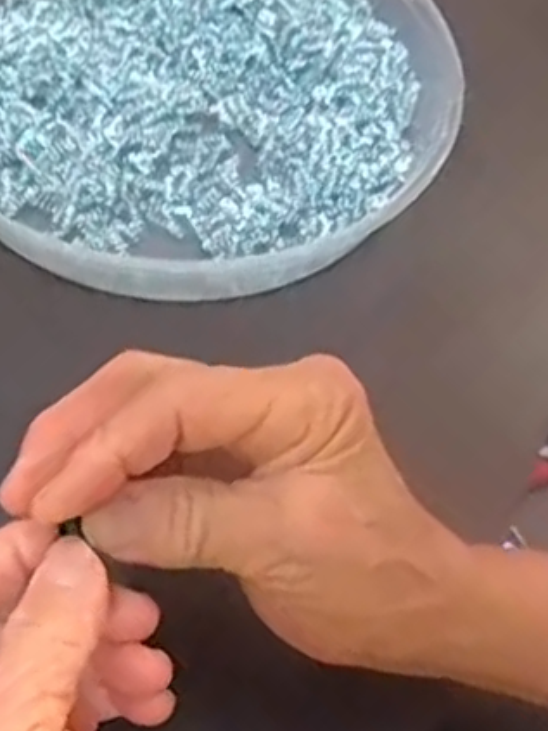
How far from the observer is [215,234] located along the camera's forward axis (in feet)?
1.373

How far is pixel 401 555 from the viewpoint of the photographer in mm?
252

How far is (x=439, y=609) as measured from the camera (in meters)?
0.257

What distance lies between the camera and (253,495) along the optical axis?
246mm

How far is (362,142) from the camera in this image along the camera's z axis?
451 millimetres

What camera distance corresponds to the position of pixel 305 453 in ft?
0.841

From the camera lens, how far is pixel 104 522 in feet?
0.826

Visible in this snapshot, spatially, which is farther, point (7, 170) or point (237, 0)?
point (237, 0)

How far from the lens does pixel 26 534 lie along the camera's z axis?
250 millimetres

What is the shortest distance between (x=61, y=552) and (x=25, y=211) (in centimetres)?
21.2

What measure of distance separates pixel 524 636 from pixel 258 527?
3.46 inches

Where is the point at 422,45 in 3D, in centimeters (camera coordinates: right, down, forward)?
(6.6, -14.2, 47.2)

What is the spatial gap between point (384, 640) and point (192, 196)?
23.7 centimetres

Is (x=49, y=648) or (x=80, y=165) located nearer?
(x=49, y=648)

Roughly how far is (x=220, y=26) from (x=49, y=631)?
348 mm

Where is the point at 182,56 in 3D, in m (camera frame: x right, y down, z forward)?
(-0.044, -0.143, 0.480)

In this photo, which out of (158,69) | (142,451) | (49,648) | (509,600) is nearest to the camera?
(49,648)

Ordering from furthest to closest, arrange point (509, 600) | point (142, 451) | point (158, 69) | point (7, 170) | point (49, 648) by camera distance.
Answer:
point (158, 69), point (7, 170), point (509, 600), point (142, 451), point (49, 648)

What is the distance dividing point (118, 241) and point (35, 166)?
2.09 inches

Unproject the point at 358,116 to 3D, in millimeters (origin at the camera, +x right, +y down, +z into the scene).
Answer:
(37, -109, 458)

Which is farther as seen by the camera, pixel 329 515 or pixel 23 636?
pixel 329 515

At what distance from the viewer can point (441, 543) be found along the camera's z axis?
26.2 cm
